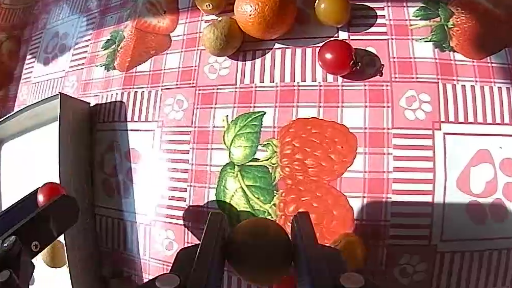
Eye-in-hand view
- Ignoring how they appear in the image, which is smaller: the orange located at (266, 5) or the red cherry tomato located at (337, 58)?
- the red cherry tomato
- In the wrist camera's frame, what's the left/right, up/down and forward/back translation from the brown fruit located at (258, 249) to the orange located at (266, 5)?
- right 5mm, up 116mm and forward 65mm
- If the robot picked up the brown fruit located at (258, 249), would it need to carry it left or right to reach the red cherry tomato located at (337, 58)?
- right
- Is the brown fruit located at (258, 249) supposed to come closer to the camera or go farther from the camera to get to the red cherry tomato located at (337, 58)?
- farther
- To get the brown fruit located at (258, 249) onto the red cherry tomato located at (337, 58), is the required image direction down or up?
- up
